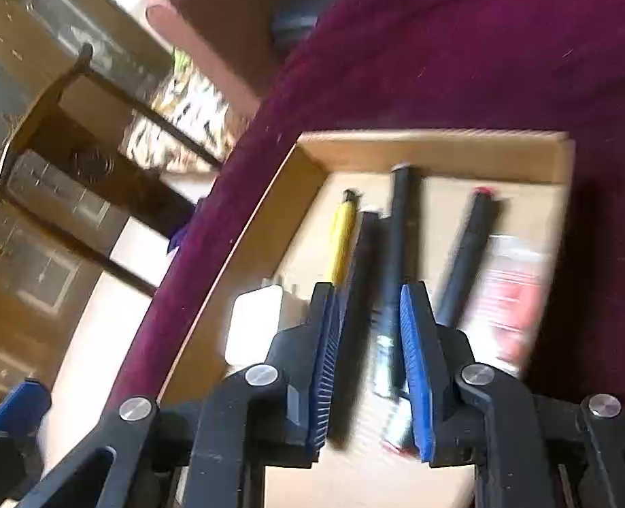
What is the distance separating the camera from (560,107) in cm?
20.6

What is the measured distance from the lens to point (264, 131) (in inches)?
16.50

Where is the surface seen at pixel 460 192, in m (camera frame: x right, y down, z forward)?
(0.085, -0.034, 0.229)

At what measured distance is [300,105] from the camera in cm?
39.9

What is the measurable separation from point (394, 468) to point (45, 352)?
3229 mm

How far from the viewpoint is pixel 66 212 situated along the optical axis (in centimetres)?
262.3

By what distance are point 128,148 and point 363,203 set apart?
8.006 ft

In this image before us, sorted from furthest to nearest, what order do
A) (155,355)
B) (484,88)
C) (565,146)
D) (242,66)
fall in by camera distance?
1. (242,66)
2. (155,355)
3. (484,88)
4. (565,146)

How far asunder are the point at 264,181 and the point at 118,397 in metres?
0.261

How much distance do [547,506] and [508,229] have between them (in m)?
0.173

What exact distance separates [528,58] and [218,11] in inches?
47.45

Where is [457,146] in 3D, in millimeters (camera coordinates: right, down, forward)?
(80, -59, 217)

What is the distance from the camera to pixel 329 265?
0.867 ft

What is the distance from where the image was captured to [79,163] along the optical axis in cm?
79.9

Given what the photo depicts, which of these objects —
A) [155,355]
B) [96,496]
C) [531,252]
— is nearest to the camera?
[96,496]

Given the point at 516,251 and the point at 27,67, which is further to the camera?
the point at 27,67

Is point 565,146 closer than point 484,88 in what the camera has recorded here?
Yes

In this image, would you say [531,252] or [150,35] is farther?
[150,35]

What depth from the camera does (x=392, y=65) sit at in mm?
333

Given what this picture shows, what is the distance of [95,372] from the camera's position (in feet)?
7.009

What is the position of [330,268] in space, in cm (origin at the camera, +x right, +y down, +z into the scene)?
(1.1, 0.9, 26.3)

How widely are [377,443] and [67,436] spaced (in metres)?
2.676

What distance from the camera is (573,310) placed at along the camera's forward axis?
16.1 centimetres
